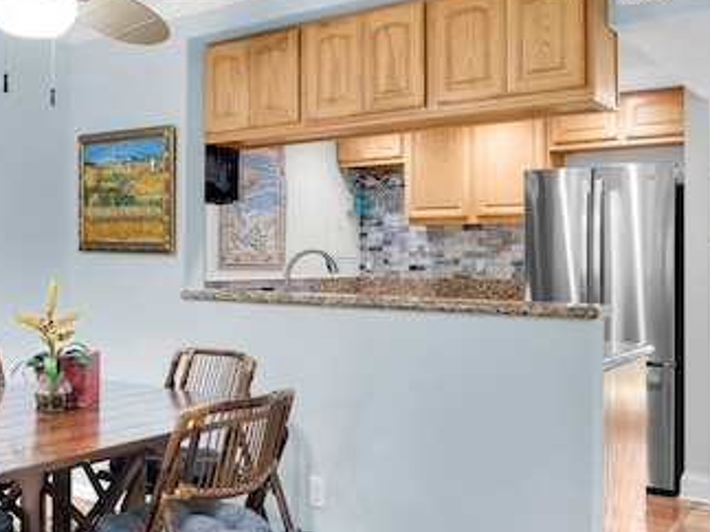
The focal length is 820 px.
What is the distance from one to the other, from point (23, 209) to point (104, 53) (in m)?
0.87

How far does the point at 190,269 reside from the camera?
3.71 m

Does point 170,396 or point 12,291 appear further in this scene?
point 12,291

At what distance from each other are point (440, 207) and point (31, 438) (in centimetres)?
336

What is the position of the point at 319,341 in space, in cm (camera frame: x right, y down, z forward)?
(-14, 29, 318)

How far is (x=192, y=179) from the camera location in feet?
12.2

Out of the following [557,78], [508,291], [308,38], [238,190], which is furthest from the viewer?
[508,291]

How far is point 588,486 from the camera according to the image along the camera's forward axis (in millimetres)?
2604

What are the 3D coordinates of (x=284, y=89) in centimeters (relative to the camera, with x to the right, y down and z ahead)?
(-30, -75, 347)

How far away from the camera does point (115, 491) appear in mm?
2505

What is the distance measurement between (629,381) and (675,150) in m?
2.14

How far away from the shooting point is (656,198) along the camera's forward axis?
423 centimetres

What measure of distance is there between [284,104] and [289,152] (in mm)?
1541

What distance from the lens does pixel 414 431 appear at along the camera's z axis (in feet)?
9.66

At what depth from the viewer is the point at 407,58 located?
124 inches

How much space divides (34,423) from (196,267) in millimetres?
1442

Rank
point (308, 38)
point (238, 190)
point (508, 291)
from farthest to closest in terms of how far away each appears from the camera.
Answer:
point (508, 291) > point (238, 190) > point (308, 38)

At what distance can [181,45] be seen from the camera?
12.1ft

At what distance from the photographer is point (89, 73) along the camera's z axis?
4.01 metres

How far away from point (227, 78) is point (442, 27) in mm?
1065

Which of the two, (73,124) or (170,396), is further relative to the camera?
(73,124)

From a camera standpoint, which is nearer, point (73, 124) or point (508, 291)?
point (73, 124)

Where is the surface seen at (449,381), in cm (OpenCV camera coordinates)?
(32, 40, 286)
